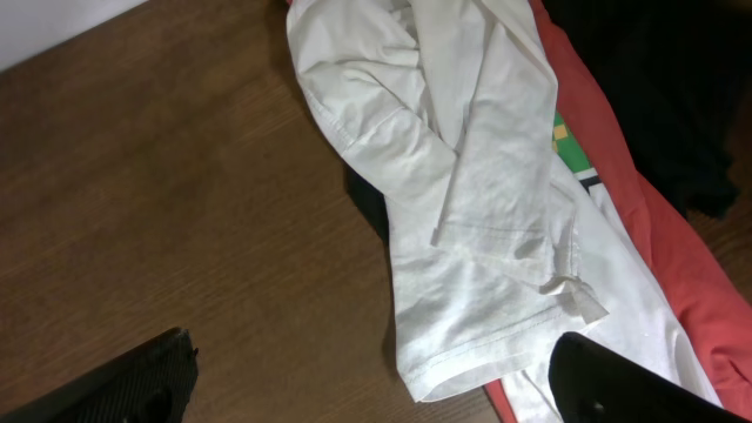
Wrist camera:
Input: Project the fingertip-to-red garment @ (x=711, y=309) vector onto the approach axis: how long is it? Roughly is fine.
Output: 141 millimeters
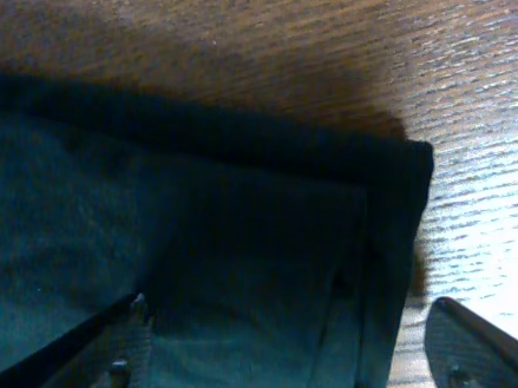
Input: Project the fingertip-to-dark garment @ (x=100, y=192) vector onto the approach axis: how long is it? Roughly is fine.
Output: 18 millimeters
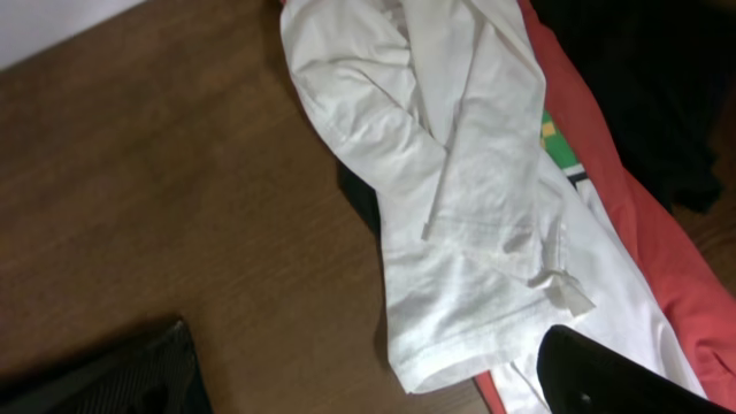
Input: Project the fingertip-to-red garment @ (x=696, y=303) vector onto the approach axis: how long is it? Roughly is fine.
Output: 141 millimeters
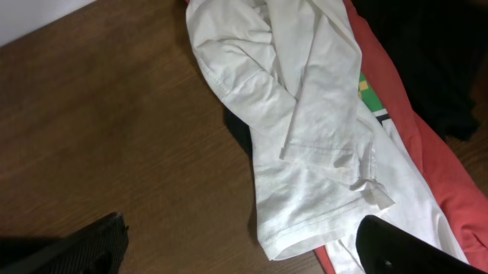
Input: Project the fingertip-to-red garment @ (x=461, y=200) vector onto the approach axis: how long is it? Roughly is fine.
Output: 141 millimeters
